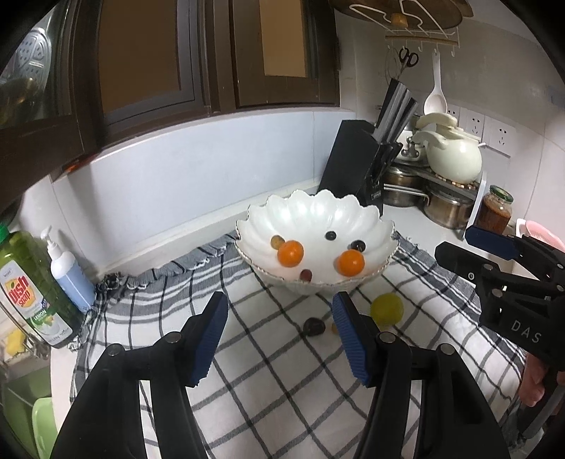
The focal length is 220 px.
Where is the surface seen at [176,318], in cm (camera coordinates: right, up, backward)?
(-16.4, -12.3, -30.0)

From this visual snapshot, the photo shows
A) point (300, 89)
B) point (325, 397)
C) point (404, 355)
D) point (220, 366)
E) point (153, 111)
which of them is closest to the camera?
point (404, 355)

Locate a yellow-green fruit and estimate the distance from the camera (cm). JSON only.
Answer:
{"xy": [386, 308], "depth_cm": 25.4}

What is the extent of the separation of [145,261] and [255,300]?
0.797 ft

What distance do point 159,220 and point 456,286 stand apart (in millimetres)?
587

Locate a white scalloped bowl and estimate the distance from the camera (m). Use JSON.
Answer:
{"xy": [317, 208], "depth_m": 0.477}

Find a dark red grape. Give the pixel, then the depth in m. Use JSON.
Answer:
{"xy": [314, 327], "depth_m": 0.264}

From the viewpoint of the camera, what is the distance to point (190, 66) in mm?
364

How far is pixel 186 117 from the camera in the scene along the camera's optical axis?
15.38 inches

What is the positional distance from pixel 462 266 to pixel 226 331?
288 millimetres

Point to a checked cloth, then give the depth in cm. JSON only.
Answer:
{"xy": [275, 381], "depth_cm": 22.3}

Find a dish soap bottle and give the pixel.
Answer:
[31, 289]

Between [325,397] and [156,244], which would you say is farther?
[156,244]

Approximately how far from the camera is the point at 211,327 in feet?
0.29

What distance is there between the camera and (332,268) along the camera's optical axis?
0.37 m

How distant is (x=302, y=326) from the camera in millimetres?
287

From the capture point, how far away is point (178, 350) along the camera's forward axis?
0.07 metres

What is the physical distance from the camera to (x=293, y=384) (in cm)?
21.8

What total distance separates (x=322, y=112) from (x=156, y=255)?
520mm

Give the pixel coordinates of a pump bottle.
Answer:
(69, 272)

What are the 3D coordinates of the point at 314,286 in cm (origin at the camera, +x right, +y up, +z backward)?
(4.3, -5.8, -26.6)

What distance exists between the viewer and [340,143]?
1.412ft

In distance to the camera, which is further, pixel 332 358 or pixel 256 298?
pixel 256 298
